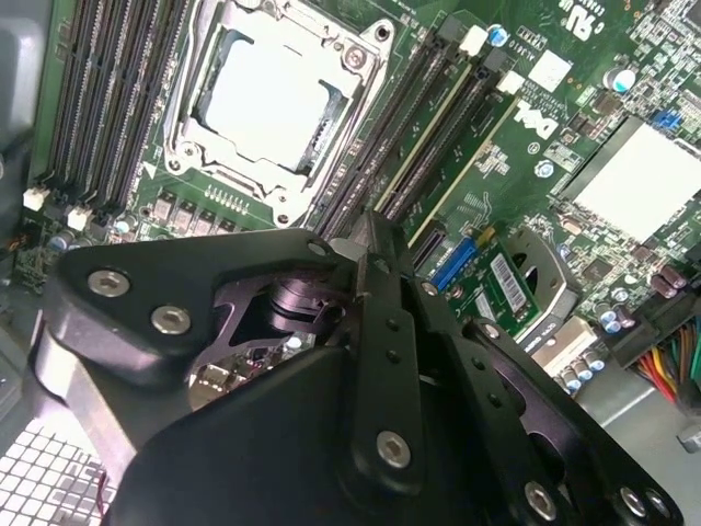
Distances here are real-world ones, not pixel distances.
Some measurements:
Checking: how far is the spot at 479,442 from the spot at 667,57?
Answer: ~18.0cm
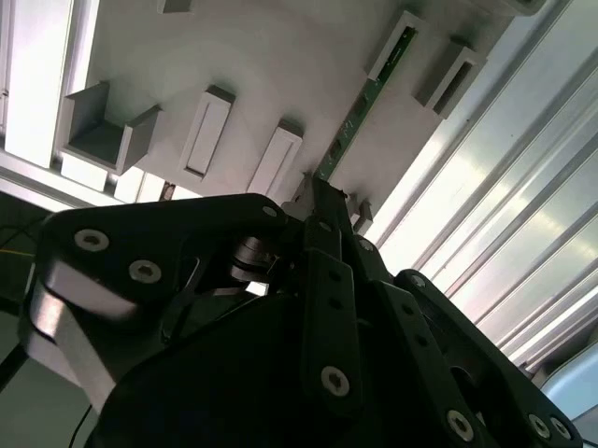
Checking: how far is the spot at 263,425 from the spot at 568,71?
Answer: ~25.9cm
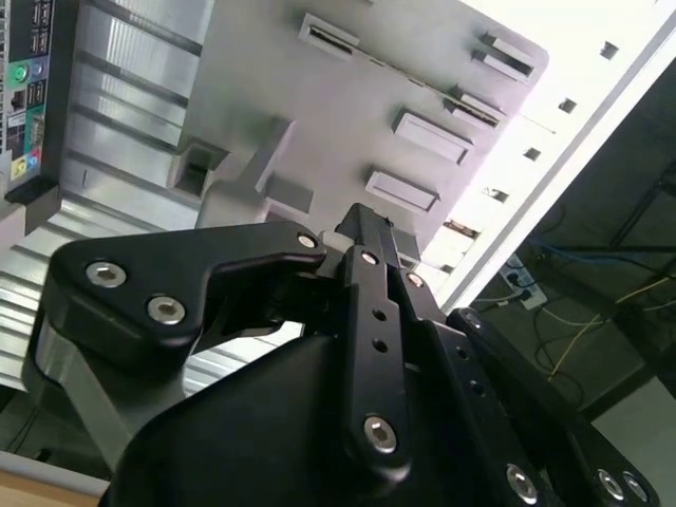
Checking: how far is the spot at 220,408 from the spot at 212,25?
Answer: ~28.2cm
